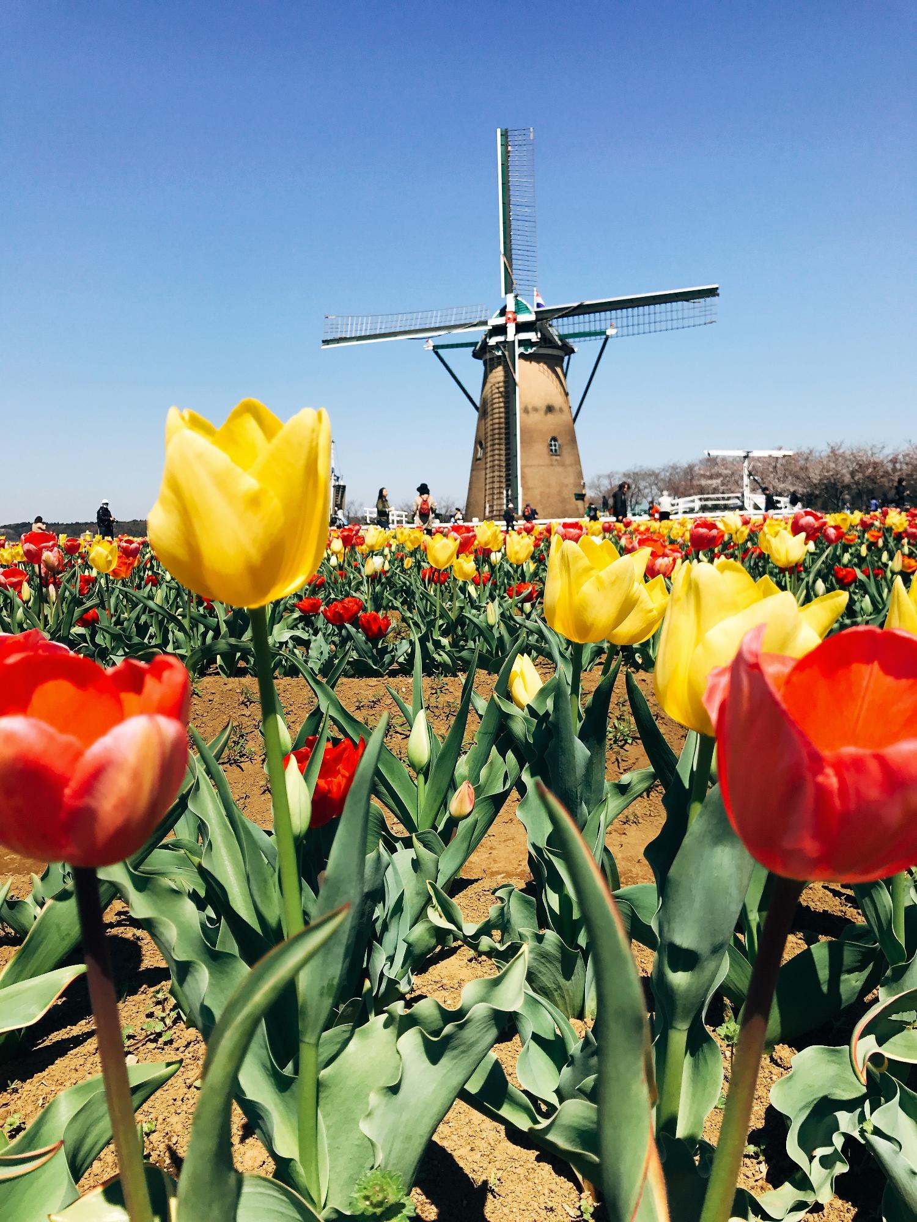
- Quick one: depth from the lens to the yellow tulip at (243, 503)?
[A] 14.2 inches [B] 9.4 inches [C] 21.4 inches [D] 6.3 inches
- A
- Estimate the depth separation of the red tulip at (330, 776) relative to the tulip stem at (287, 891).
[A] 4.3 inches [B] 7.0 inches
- B
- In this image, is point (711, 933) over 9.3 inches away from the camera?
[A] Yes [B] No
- A
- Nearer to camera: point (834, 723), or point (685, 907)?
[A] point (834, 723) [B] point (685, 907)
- A
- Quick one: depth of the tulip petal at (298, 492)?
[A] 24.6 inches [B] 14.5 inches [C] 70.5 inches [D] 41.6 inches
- B
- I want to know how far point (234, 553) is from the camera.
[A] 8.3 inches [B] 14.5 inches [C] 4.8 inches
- B
